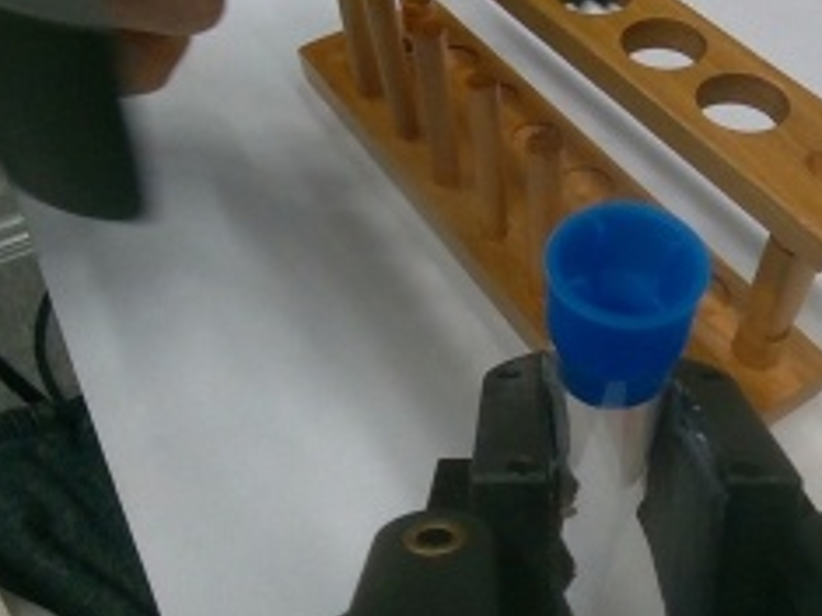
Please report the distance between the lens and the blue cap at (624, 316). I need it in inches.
around 2.5 inches
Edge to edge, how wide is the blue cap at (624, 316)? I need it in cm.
around 1.3 centimetres
